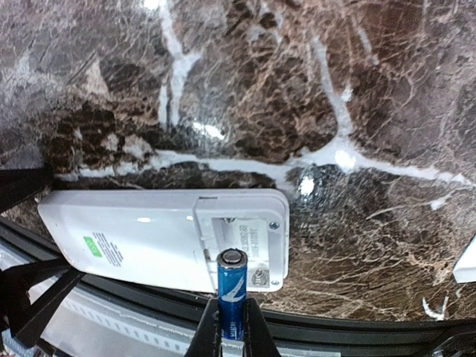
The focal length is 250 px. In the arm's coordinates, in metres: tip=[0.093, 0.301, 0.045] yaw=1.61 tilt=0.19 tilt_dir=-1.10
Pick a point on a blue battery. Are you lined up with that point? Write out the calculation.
Blue battery: at (232, 260)
Spot straight below the gripper: (232, 308)
Offset right in the picture ≈ 0.000 m
Offset up in the picture ≈ 0.031 m
Picture right, in the arm's axes = (cos(yaw), sin(yaw)) = (cos(1.61), sin(1.61)) = (-0.039, 0.999)
Picture up, in the arm's axes = (-sin(yaw), cos(yaw)) = (-0.999, -0.039)
Move = offset right × picture right + offset up × picture up = 0.000 × (-0.039, 0.999) + 0.031 × (-0.999, -0.039) = (-0.031, -0.001) m
New position = tip + move = (0.093, 0.301) + (-0.031, -0.001) = (0.062, 0.300) m
Length of the move = √((-0.031)² + (-0.001)²) = 0.031 m
Lined up (within 0.02 m)? 0.031 ≥ 0.02, so no
